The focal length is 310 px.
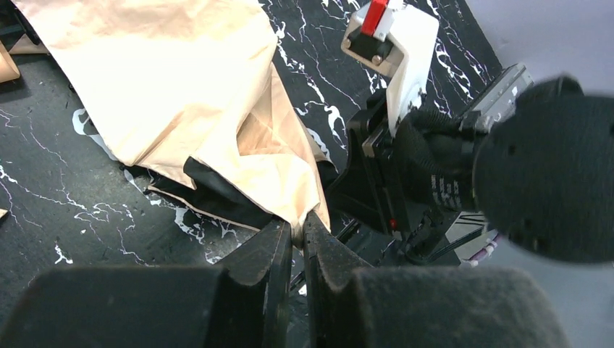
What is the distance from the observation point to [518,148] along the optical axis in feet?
0.356

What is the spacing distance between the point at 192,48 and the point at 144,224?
13.7cm

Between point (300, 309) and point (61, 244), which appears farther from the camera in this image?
point (300, 309)

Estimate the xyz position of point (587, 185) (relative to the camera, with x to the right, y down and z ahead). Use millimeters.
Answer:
(90, 3, 97)

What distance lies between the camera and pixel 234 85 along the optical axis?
0.233m

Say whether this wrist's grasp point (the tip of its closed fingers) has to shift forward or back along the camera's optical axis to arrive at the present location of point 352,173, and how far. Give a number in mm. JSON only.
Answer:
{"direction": "forward", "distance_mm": 91}

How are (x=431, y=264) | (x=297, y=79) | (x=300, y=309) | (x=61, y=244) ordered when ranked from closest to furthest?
(x=61, y=244) → (x=300, y=309) → (x=297, y=79) → (x=431, y=264)

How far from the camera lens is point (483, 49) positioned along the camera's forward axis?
47.9 centimetres

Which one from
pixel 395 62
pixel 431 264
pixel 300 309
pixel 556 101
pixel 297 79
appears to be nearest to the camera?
pixel 556 101

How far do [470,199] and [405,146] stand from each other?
0.048 metres

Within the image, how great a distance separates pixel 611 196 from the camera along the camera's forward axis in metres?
0.094

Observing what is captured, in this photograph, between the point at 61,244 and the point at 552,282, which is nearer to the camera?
the point at 61,244

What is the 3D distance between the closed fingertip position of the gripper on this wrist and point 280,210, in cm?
2.1

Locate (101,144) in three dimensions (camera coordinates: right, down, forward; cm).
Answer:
(-15.1, -2.5, 23.4)

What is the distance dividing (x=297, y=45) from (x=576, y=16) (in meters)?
0.407

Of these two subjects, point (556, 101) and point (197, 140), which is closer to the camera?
point (556, 101)

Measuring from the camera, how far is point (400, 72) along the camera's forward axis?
175 millimetres

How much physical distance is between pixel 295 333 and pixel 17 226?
0.225 m

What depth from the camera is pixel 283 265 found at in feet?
0.325

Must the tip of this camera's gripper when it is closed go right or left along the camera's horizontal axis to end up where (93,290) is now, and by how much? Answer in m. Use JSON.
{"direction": "left", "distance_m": 0.019}

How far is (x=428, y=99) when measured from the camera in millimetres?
403

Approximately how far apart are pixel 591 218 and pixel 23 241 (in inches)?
11.73

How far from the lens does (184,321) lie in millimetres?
30

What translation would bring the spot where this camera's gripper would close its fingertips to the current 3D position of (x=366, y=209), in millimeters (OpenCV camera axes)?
(57, 10, 112)

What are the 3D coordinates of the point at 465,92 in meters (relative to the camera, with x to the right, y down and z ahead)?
(0.233, -0.120, 0.442)

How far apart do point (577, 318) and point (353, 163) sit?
20.20 inches

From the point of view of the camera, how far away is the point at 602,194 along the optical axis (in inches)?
3.73
